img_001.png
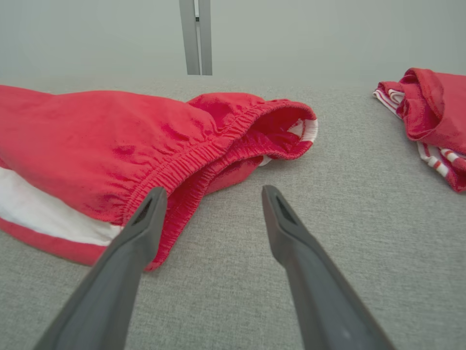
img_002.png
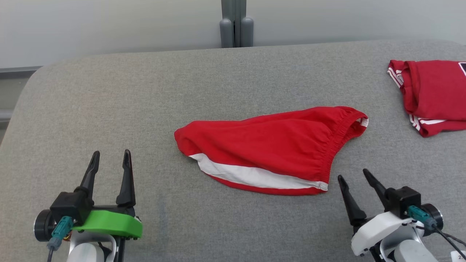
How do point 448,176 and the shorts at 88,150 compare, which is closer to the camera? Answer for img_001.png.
The shorts at 88,150.
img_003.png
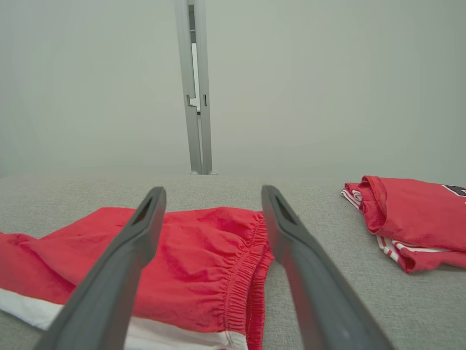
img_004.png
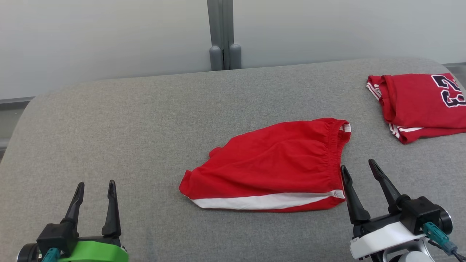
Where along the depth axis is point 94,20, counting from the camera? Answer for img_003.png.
26.3 in.
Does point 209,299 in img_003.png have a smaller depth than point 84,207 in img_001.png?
No.
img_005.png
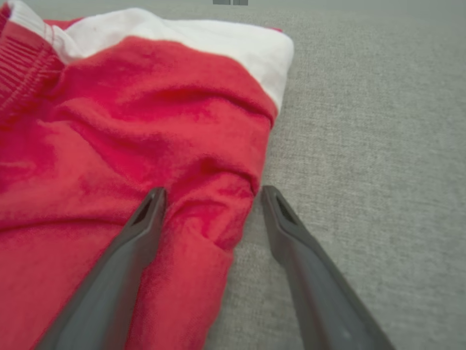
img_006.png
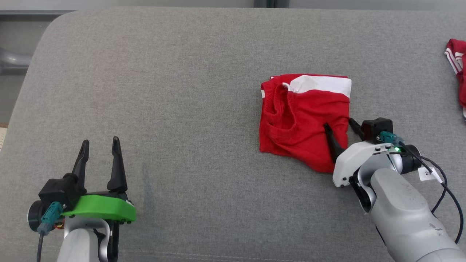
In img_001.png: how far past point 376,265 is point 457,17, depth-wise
15.4 in.
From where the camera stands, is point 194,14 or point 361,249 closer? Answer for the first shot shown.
Point 361,249.
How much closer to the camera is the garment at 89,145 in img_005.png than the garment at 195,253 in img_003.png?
5.4 in.
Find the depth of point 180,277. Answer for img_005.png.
3.1 in.
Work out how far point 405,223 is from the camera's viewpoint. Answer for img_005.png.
4.1 in.
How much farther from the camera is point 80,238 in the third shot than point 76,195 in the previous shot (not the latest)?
6.0 in.
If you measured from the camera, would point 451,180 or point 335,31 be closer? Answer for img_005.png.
Point 451,180.
